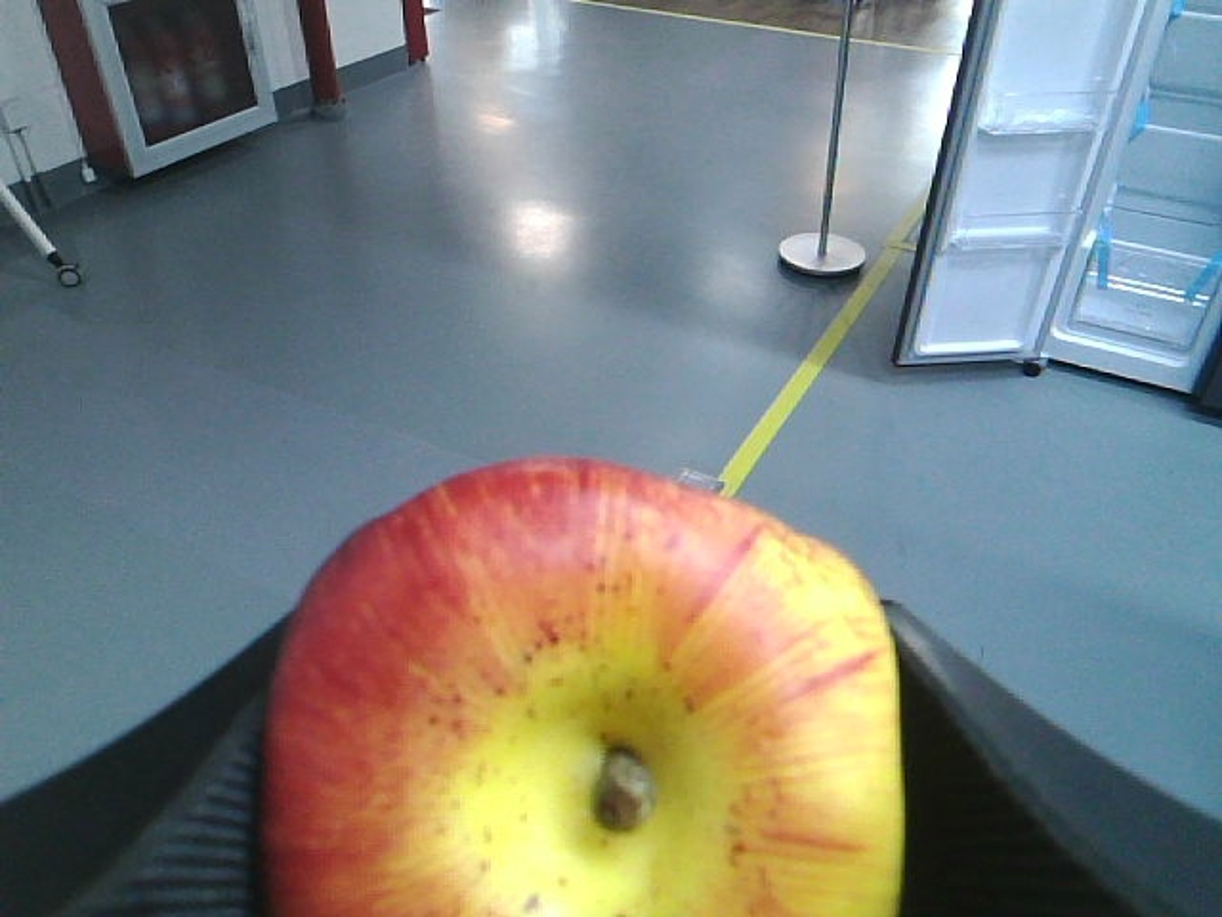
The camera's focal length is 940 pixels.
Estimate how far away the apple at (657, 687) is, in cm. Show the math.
Real size ≈ 5.9 cm
Edge pixels: (272, 687), (896, 687)
Size in the image = 896 - 272 = 624 px
Depth = focal length × real size / size in the image = 940 × 5.9 / 624 = 8.9 cm
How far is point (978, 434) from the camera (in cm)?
222.9
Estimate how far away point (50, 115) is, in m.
3.124
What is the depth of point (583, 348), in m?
2.543
